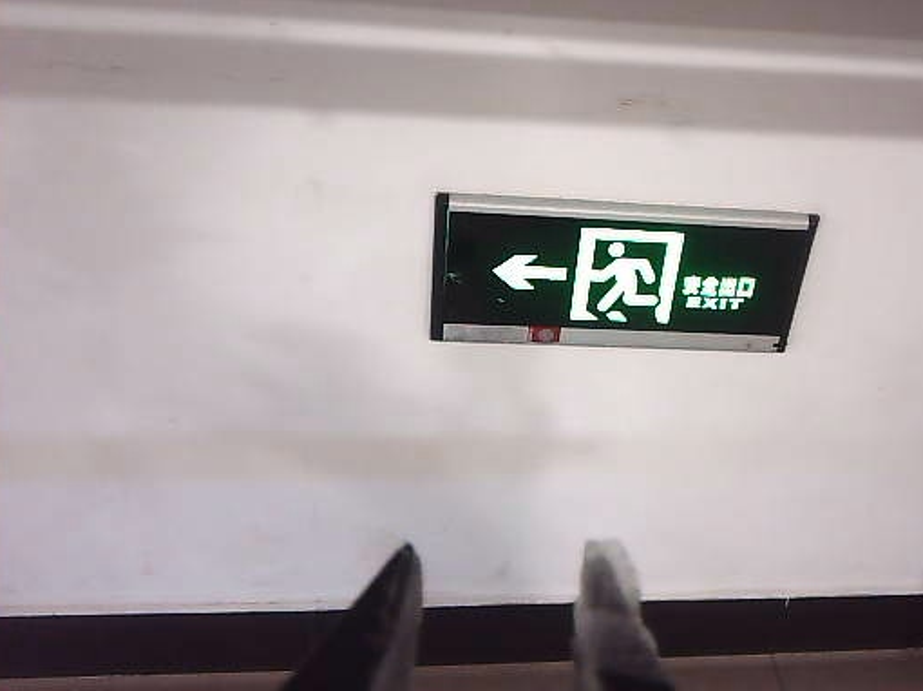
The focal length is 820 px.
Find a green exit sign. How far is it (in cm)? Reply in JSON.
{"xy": [529, 270], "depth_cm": 79.9}
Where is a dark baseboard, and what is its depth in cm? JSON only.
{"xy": [22, 646], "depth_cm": 95.9}
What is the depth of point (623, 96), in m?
0.735
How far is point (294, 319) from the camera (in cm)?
80.5
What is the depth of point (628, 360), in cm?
86.7
